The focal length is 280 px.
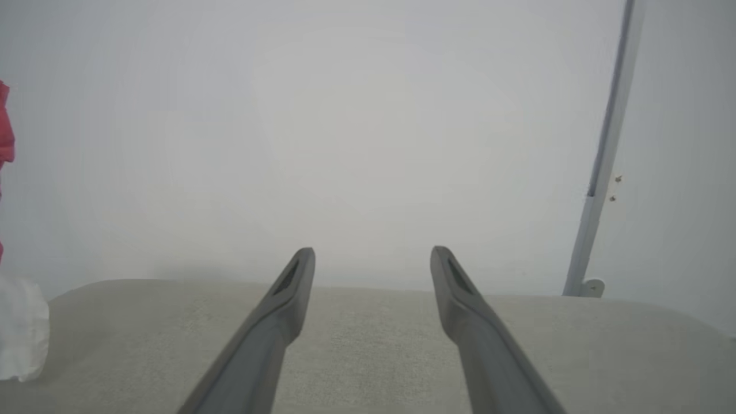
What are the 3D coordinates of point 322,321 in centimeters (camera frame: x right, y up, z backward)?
(-6.2, -15.5, -37.3)

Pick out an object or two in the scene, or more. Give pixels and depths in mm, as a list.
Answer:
- grey metal post (604, 149): 516 mm

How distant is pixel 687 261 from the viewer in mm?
561

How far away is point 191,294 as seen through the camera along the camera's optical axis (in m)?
0.47

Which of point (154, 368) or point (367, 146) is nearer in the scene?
point (154, 368)

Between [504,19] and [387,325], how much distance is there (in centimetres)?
48.6

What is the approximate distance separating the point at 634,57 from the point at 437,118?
336mm

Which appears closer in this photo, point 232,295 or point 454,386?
point 454,386

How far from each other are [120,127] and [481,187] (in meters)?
0.74

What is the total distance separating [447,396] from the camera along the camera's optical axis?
0.25 meters

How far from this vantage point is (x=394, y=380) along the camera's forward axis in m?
0.27

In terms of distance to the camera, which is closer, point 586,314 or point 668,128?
point 586,314

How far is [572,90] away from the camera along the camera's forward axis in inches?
18.11

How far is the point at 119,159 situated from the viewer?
618 millimetres

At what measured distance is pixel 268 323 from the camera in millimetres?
73

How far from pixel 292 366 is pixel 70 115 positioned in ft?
2.44

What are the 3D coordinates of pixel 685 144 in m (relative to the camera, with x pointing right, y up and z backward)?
(0.583, 0.117, -0.501)

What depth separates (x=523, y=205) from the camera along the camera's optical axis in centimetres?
52.1
